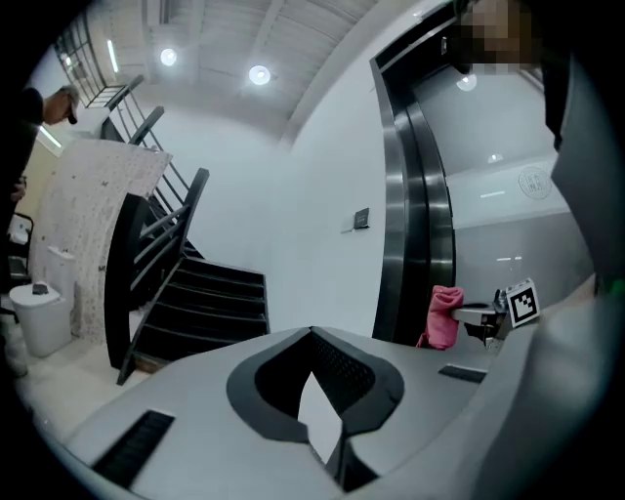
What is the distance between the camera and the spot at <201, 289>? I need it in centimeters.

142.6 centimeters.

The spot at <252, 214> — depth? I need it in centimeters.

293.8 centimeters.

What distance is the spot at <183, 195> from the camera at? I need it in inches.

68.6 inches.

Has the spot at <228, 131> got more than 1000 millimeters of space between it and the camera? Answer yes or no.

Yes.

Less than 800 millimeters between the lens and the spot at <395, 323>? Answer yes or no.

Yes.

